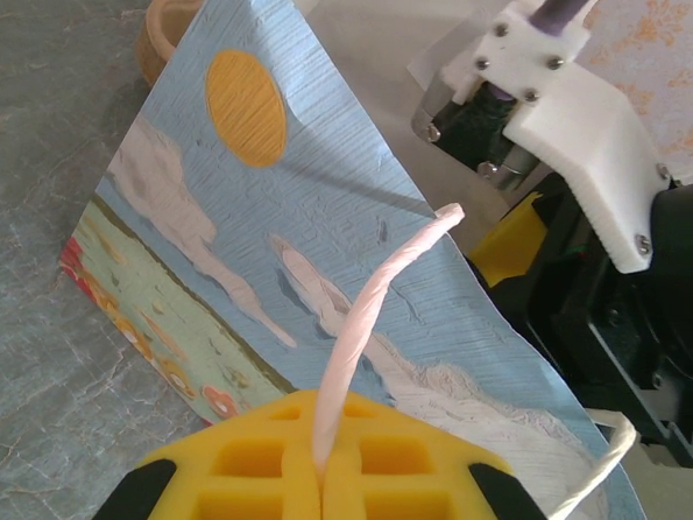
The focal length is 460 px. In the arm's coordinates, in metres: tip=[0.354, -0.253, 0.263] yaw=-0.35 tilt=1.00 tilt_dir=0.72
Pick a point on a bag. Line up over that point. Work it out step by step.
Bag: pixel (239, 230)
Where the gripper would land: (83, 420)
Error right in the picture ≈ 0.001 m
Error up in the picture ≈ 0.056 m
Picture right, in the arm's axes = (cos(yaw), sin(yaw)) = (cos(-0.35), sin(-0.35)) = (0.939, -0.343)
Picture up, in the arm's axes = (-sin(yaw), cos(yaw)) = (0.343, 0.939)
Move = error right · picture right + error up · picture up = 0.001 · (0.939, -0.343) + 0.056 · (0.343, 0.939) = (0.020, 0.052) m
Target = tip + move = (0.354, -0.253) + (0.020, 0.052) = (0.374, -0.201) m
Distance to move = √(0.020² + 0.052²) = 0.056 m
Lined up before moving (within 0.02 m)? 0.056 ≥ 0.02, so no
